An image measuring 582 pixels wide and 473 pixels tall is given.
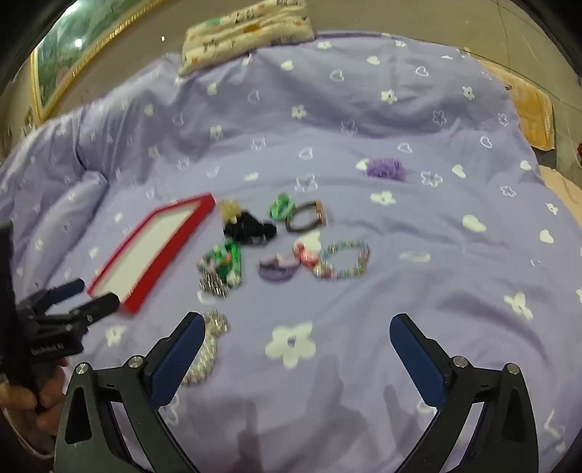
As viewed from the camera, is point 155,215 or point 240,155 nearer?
point 155,215

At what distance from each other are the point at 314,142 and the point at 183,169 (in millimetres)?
407

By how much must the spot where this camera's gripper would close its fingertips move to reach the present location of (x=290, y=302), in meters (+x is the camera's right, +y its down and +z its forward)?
(-0.007, 0.023, 0.118)

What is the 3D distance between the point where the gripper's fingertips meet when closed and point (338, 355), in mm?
81

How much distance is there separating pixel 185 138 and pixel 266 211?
0.418 m

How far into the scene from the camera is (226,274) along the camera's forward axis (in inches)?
11.15

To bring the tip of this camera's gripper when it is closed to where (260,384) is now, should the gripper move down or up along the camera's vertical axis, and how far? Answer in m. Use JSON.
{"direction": "down", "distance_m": 0.078}

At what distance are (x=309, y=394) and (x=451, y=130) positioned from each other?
0.652 m

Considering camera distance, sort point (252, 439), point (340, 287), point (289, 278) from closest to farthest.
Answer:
point (252, 439) → point (340, 287) → point (289, 278)

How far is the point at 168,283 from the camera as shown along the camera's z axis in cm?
30.3

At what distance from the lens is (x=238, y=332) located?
0.219 m

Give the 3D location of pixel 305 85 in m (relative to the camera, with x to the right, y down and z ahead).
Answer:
(0.028, -0.453, 0.498)

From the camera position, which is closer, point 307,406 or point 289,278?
point 307,406

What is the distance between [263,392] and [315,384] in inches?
1.73

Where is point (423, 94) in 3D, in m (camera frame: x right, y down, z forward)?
(0.352, -0.428, 0.432)

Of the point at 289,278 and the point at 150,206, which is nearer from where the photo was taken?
the point at 289,278

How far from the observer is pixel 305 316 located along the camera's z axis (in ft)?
0.735

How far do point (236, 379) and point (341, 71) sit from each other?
28.24 inches

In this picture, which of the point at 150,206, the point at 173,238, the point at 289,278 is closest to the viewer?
the point at 289,278

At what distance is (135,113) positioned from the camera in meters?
0.519

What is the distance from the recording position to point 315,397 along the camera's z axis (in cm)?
15.0

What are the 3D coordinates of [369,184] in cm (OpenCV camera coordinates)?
(14.2, -12.6, 40.5)

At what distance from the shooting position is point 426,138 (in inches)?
17.87

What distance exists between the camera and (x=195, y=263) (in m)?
0.335

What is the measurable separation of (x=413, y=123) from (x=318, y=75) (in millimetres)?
291

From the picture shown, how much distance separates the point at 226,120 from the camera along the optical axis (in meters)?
0.569

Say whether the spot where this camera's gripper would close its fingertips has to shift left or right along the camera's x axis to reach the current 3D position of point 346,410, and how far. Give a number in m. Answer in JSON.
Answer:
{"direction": "right", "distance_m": 0.039}
